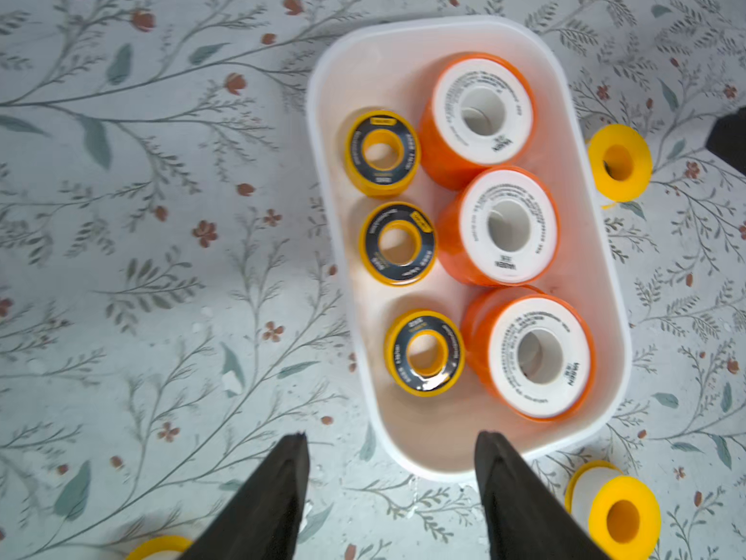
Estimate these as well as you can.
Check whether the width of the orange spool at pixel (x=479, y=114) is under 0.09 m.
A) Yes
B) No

A)

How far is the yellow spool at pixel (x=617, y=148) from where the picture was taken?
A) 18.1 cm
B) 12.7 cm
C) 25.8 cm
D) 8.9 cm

C)

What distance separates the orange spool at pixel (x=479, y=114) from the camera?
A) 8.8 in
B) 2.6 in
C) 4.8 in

A)

